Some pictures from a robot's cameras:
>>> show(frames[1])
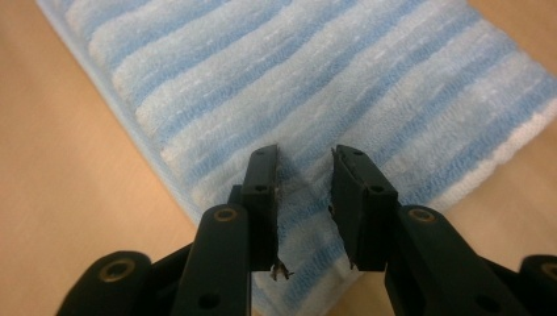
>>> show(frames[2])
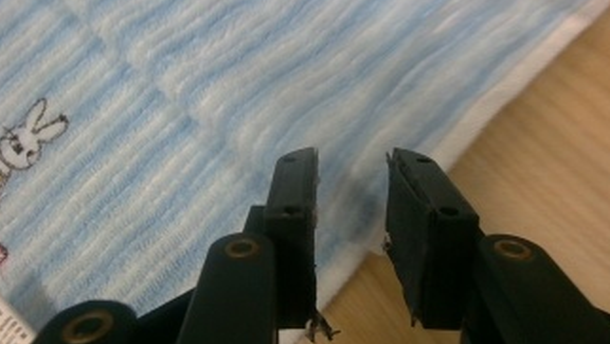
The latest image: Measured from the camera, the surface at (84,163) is 0.163 metres away.
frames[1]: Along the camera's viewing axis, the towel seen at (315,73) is 0.128 metres out.
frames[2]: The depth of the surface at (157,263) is 0.140 metres.
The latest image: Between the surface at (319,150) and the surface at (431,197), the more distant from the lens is the surface at (319,150).
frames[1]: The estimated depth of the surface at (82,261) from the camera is 0.115 metres.
